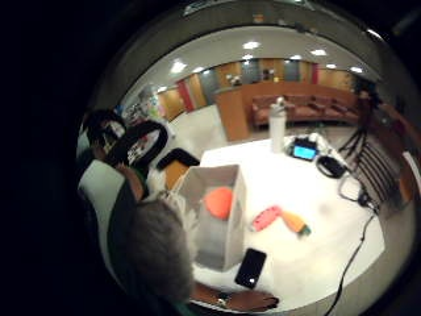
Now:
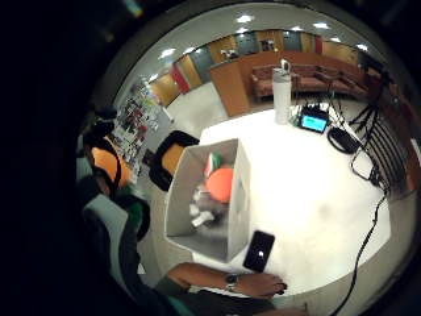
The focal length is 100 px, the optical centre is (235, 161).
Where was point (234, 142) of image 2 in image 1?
[234, 167]
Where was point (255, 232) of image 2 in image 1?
[248, 250]
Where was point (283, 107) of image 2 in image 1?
[277, 138]
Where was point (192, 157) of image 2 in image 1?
[195, 177]
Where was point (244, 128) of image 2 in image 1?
[242, 154]
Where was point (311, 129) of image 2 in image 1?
[301, 158]
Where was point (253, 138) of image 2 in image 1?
[250, 165]
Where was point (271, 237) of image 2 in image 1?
[263, 255]
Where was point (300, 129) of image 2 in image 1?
[292, 158]
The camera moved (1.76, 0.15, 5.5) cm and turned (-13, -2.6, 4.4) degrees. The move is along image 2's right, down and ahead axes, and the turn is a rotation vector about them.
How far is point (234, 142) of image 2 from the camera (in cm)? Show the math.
In image 1: (234, 167)
Lens distortion: small
Without the rotation = (234, 167) rotated by (13, 2.6, -4.4) degrees = (238, 144)
Disparity in x = 238 - 234 = 4 px, too small to triangulate
Depth by eye ~ 33.6 cm
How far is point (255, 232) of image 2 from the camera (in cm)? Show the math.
In image 1: (248, 250)
Lens distortion: too large to triangulate
Depth by eye ~ 28.4 cm
